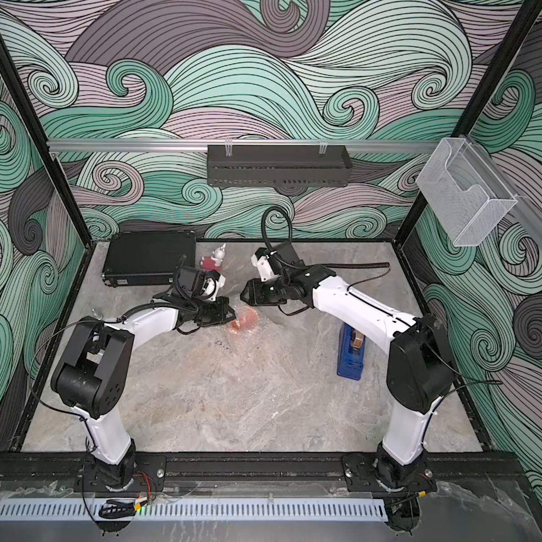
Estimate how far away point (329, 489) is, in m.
0.727
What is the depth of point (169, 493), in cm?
72.5
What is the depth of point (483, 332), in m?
0.880
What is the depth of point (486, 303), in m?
0.870
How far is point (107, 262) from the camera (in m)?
1.106
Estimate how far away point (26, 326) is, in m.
0.914
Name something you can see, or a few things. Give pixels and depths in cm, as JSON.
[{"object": "black base rail", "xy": [7, 473], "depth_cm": 76.1}, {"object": "white slotted cable duct", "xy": [6, 509], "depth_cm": 70.9}, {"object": "black hard case", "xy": [137, 252], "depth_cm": 113.4}]
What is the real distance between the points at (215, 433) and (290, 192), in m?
0.781
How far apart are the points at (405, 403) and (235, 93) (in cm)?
80.7
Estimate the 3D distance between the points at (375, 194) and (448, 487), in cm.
84.4
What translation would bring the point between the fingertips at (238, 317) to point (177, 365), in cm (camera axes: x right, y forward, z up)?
-17.2, 0.9, -13.6
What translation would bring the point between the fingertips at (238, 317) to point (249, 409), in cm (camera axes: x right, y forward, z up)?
2.5, -6.8, -22.7
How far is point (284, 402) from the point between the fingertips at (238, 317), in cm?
25.0
